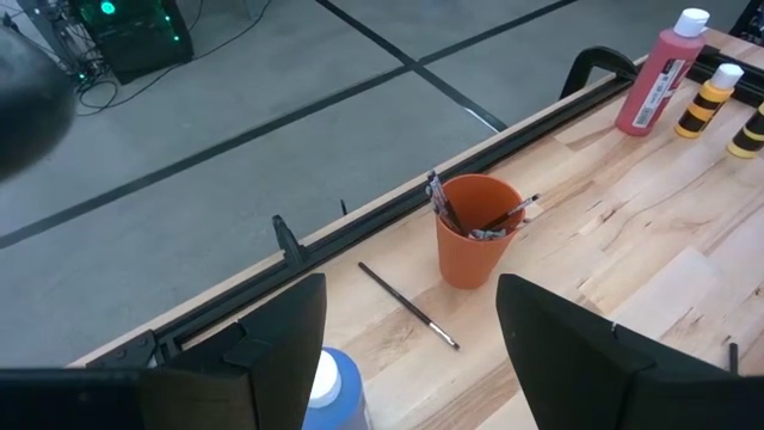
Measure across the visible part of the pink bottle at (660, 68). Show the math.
Actual span ≈ 4.9 cm
Opposite edges: (647, 60), (680, 81)
Span in the image = √((680 - 647)² + (81 - 60)²) = 39 px
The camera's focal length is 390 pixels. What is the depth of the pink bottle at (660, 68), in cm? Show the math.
Depth = focal length × actual span / span in the image = 390 × 4.9 / 39 = 49.0 cm
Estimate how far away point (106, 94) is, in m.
2.252
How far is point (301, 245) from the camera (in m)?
0.431
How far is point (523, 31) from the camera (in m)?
2.528
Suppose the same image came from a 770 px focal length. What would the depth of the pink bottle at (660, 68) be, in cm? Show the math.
Depth = focal length × actual span / span in the image = 770 × 4.9 / 39 = 96.7 cm
